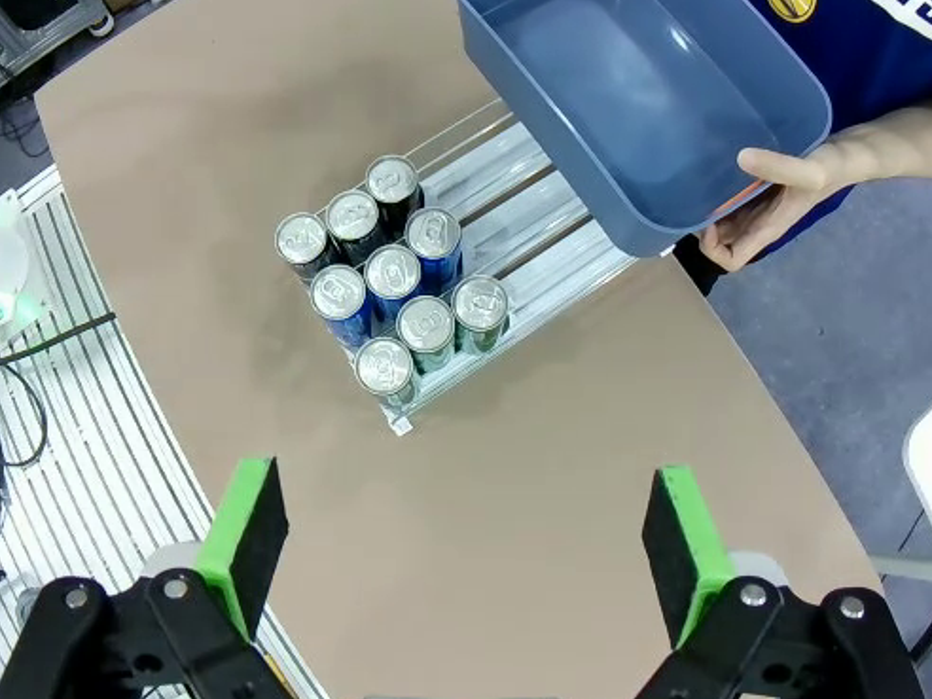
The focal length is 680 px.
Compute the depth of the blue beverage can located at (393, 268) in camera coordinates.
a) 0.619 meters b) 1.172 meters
a

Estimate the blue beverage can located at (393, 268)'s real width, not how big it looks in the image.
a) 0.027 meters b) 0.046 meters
b

